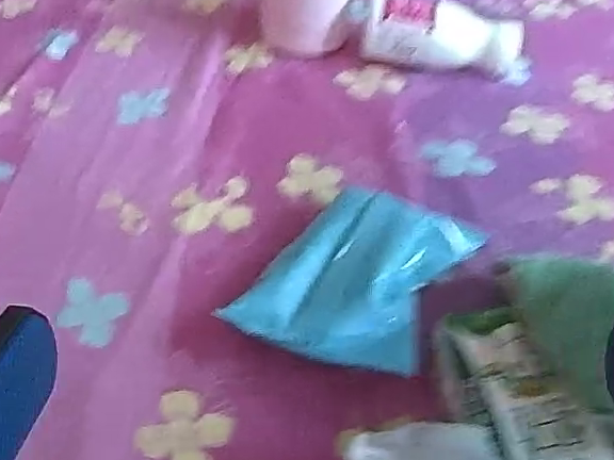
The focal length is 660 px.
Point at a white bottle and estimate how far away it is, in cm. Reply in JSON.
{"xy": [414, 31], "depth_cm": 44.0}
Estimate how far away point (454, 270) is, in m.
0.325
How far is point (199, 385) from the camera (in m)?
0.268
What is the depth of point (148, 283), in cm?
30.9
